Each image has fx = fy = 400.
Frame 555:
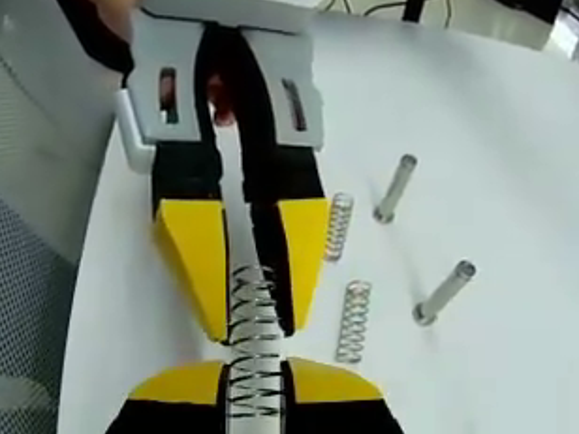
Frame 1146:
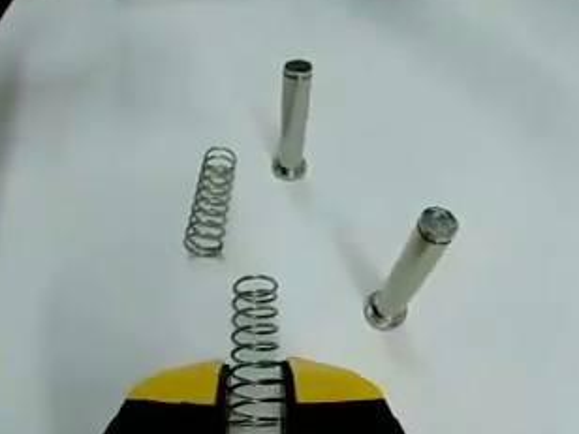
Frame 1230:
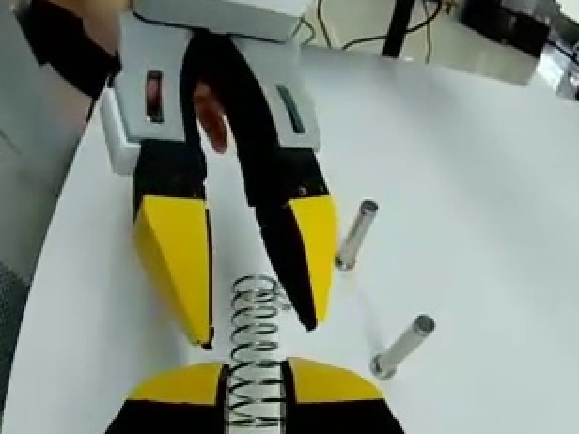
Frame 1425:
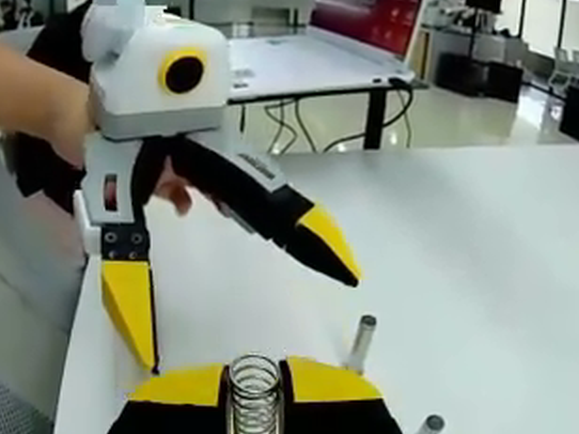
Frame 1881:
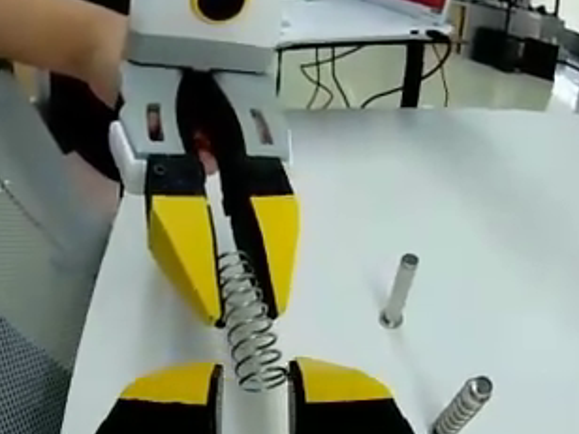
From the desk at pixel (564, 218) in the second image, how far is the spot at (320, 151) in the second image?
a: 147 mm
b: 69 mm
a
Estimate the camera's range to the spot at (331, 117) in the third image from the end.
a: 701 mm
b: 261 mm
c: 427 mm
c
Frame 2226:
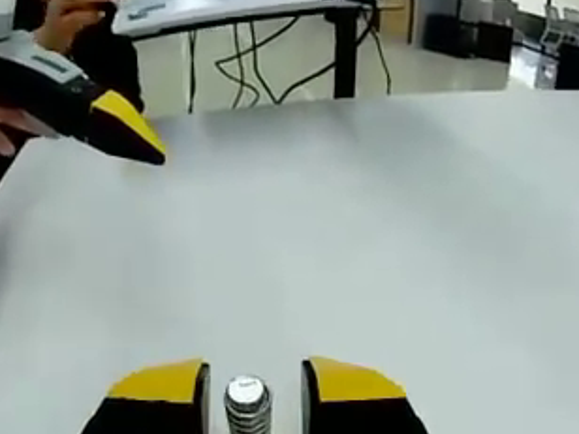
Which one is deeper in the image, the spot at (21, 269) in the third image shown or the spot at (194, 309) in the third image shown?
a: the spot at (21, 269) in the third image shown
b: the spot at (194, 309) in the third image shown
a
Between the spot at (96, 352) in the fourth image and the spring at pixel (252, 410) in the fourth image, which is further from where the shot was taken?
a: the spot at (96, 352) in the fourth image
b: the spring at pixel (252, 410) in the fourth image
a
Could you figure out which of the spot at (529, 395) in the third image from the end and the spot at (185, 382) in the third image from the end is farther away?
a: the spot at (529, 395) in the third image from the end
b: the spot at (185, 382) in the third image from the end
a
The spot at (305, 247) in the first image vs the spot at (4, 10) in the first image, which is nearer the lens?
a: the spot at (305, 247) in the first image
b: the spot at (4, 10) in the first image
a
